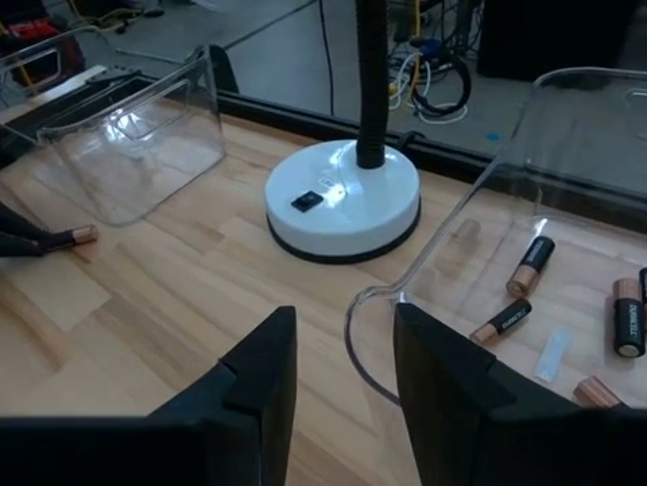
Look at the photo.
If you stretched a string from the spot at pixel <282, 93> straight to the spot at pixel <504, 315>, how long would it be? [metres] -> 2.359 m
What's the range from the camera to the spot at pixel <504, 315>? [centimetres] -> 26.8 cm
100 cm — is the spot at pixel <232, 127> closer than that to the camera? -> yes
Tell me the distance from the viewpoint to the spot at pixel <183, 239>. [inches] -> 14.5 in
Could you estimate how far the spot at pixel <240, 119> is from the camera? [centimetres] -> 51.1 cm
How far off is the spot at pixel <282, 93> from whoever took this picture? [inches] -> 95.8 in
